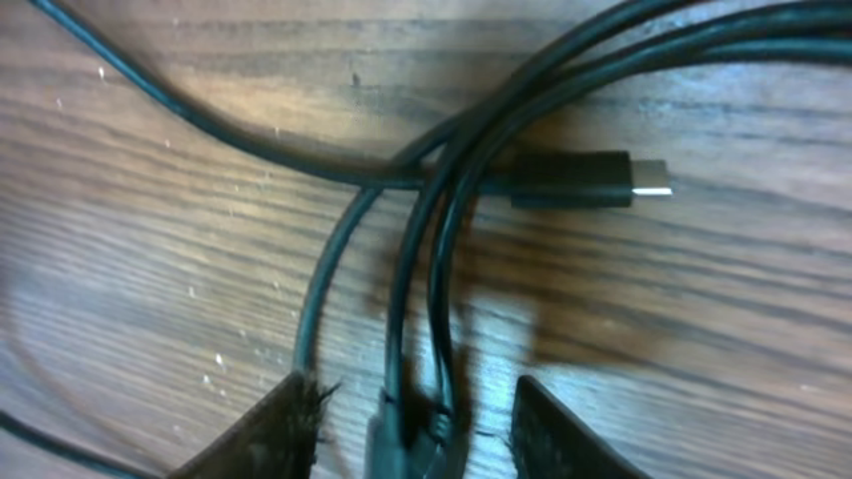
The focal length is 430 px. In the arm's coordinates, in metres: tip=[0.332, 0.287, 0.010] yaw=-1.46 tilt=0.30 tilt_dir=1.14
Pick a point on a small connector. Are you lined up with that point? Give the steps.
Small connector: at (557, 180)
Going straight down, the gripper lands at: (436, 361)
Error right in the picture: about 0.025 m
Error up in the picture: about 0.046 m
Picture right, in the arm's axes = (cos(yaw), sin(yaw)) = (cos(-1.46), sin(-1.46)) = (0.111, -0.994)
Picture up, in the arm's axes = (-sin(yaw), cos(yaw)) = (0.994, 0.111)
Move = error right * picture right + error up * picture up = 0.025 * (0.111, -0.994) + 0.046 * (0.994, 0.111) = (0.048, -0.020) m
Target = tip + move = (0.332, 0.287) + (0.048, -0.020) = (0.380, 0.267) m
Length of the move = sqrt(0.048^2 + (-0.020)^2) = 0.052 m
Lined up (within 0.02 m)? 0.052 >= 0.02, so no
